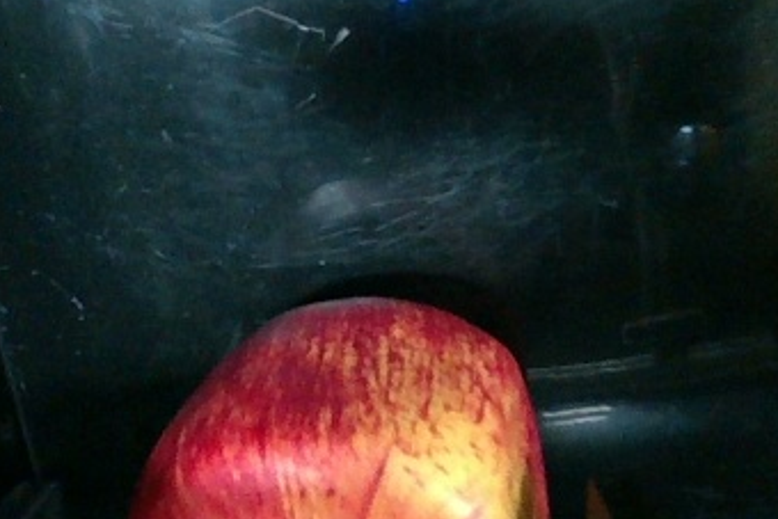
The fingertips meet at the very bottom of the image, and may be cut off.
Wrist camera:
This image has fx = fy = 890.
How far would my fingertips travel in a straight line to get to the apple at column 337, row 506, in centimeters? 4.0
